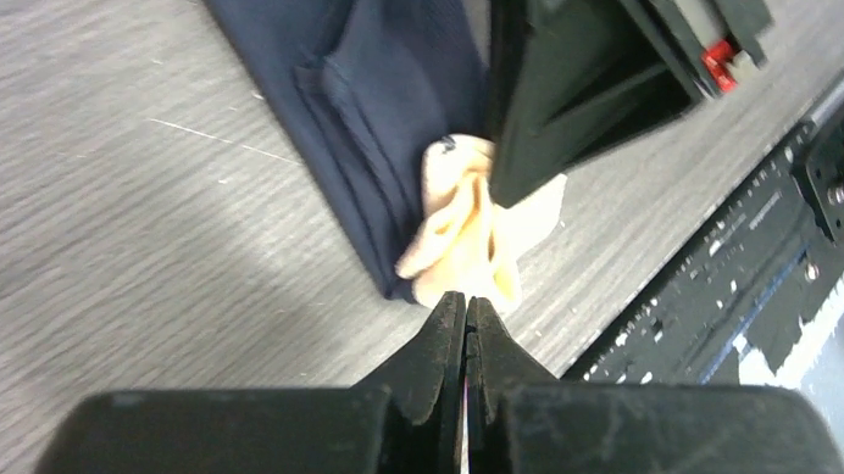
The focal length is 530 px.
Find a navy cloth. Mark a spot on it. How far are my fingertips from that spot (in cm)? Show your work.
Where the fingertips would meet: at (463, 303), depth ≈ 14.9 cm
Navy cloth: at (340, 14), depth ≈ 18.8 cm
Forward = object depth − fingertip depth = 18.8 − 14.9 = 3.9 cm
Right of the fingertips ≈ -4.5 cm
Down from the fingertips ≈ -9.9 cm
Distance = √(forward² + right² + down²) = √(3.9² + (-4.5)² + (-9.9)²) = 11.6 cm
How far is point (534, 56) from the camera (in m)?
0.154
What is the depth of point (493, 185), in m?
0.195
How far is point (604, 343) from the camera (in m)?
0.267
